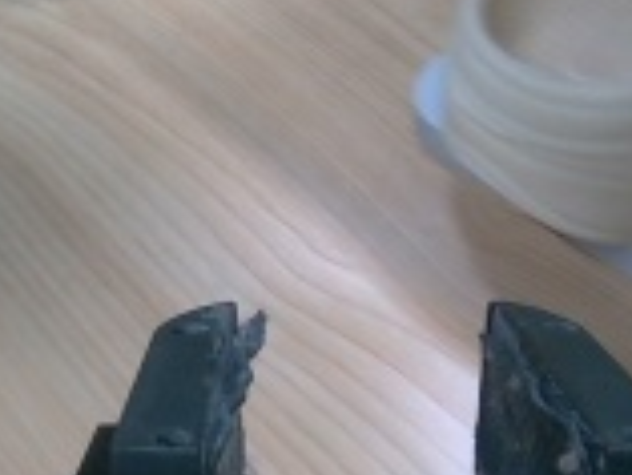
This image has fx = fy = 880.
Camera-to-spot at pixel (609, 126) range in millimeters? A rough figure will do. Digits only.
Answer:
209
Judge whether the spot at pixel (573, 416) lies more than 200 mm away from the camera.
Answer:
No
I'd like to know which is nearer the camera: the spot at pixel (38, 50) or the spot at pixel (360, 392).
Answer:
spot at pixel (360, 392)
